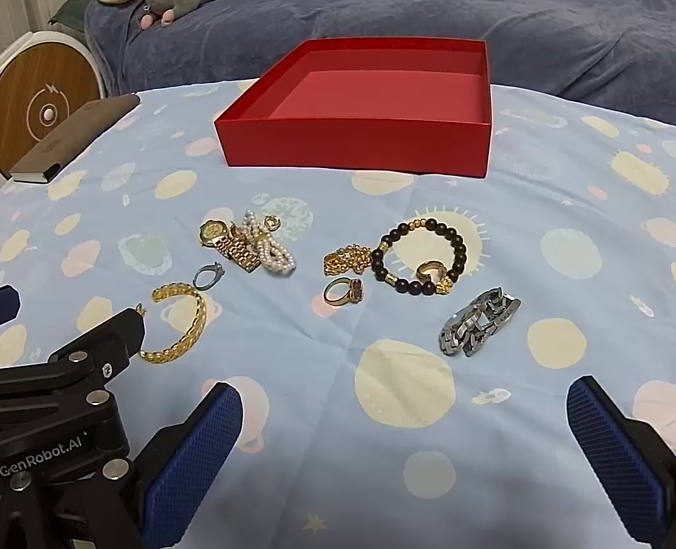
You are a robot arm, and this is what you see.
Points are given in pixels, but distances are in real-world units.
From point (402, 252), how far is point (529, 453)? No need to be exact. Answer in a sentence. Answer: The straight-line distance between point (402, 252) and point (529, 453) is 15 cm.
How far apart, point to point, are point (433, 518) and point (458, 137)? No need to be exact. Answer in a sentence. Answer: Point (433, 518) and point (458, 137) sit about 26 cm from each other.
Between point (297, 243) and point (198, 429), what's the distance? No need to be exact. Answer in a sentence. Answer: The Euclidean distance from point (297, 243) to point (198, 429) measures 20 cm.
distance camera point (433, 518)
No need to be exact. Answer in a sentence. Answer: By my estimate, point (433, 518) is 15 cm from the camera.
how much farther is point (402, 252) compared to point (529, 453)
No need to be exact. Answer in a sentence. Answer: From the camera, point (402, 252) is more distant than point (529, 453) by 10 cm.
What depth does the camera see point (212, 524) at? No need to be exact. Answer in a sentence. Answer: In this image, the depth of point (212, 524) is roughly 16 cm.
